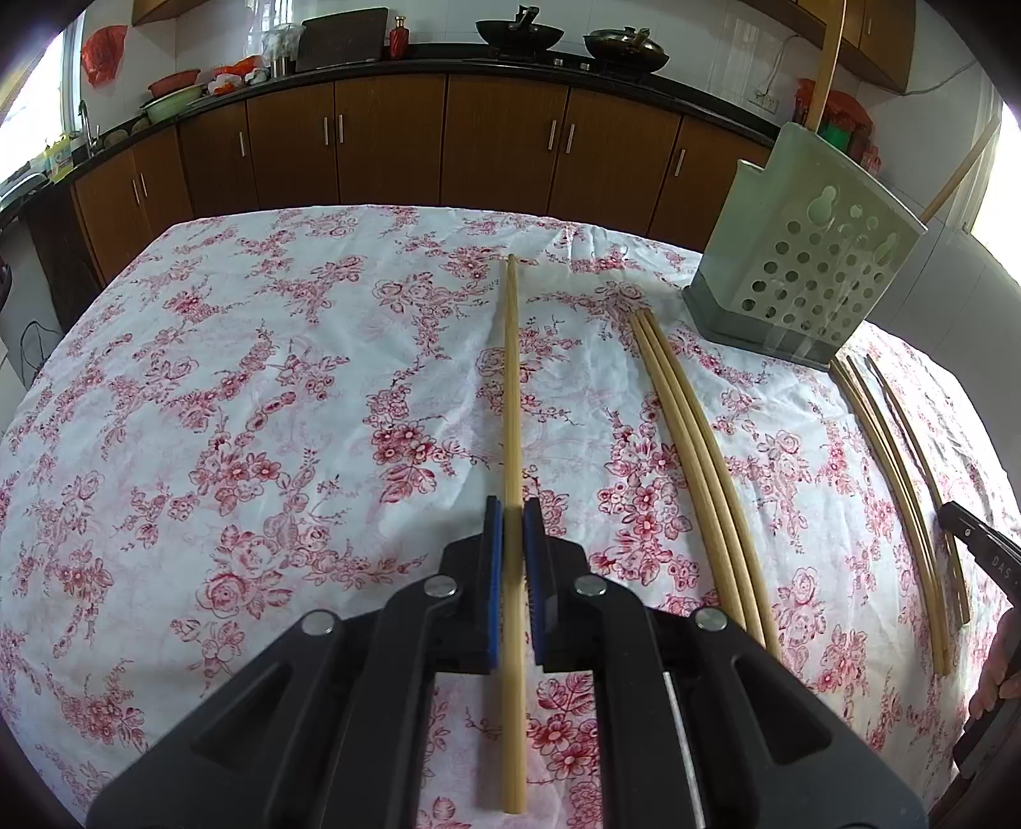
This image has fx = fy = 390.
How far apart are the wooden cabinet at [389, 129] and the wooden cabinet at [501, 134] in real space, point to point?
The distance is about 37.3 cm.

